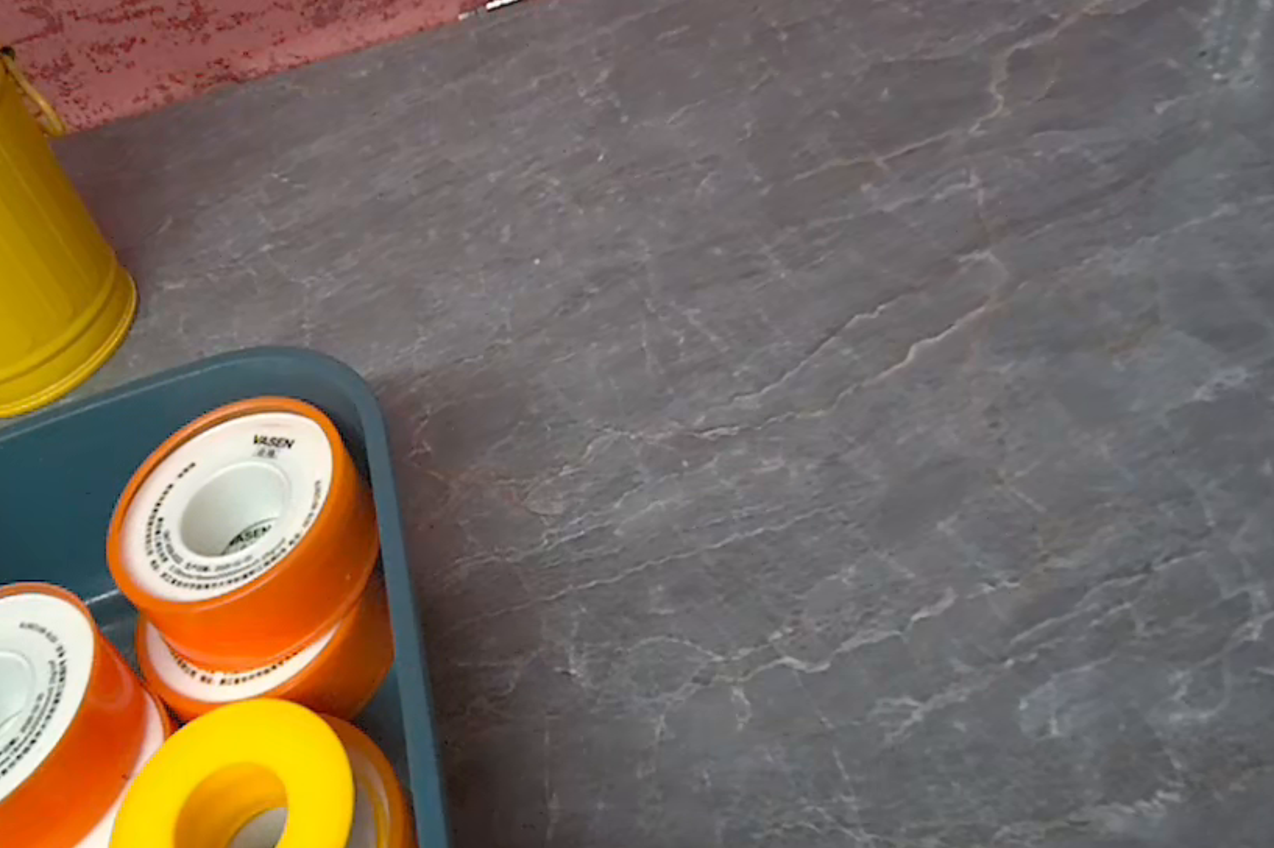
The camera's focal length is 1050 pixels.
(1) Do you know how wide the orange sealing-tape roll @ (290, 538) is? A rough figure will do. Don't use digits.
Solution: Seven centimetres
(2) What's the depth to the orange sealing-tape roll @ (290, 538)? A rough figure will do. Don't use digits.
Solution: Twenty-seven centimetres
